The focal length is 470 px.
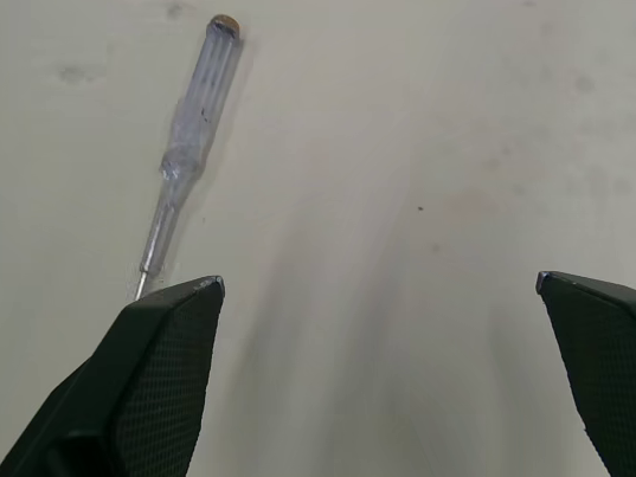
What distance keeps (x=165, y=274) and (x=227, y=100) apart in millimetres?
78

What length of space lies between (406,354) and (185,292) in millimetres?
86

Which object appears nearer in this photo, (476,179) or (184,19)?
(476,179)

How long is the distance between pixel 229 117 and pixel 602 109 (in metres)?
0.148

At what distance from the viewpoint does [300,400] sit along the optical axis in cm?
14.8

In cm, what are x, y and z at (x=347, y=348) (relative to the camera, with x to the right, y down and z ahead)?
(1.0, 3.6, 15.2)

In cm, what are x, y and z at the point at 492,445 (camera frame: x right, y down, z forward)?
(4.7, 5.6, 12.1)

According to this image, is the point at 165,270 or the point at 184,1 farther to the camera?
the point at 184,1

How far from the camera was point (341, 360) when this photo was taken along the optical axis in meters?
0.151

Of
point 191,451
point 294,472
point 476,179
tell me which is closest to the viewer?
point 191,451

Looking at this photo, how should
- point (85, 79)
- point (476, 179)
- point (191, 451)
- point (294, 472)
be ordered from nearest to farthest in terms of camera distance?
1. point (191, 451)
2. point (294, 472)
3. point (476, 179)
4. point (85, 79)

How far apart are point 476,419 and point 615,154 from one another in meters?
0.112

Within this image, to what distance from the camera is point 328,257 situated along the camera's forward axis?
0.545 ft

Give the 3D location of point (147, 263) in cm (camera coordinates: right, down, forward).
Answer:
(-6.3, 0.9, 17.5)

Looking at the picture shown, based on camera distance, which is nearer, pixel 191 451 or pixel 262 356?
pixel 191 451

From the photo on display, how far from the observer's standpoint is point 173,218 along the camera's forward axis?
181mm

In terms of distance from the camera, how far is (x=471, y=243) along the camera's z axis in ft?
0.524

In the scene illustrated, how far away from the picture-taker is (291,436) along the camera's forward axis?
14.3 cm

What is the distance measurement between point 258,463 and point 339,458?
0.025 metres

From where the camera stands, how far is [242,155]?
18.8 centimetres

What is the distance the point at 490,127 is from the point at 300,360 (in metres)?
0.114

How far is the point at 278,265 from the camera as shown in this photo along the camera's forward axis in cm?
16.8

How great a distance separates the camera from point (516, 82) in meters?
0.184
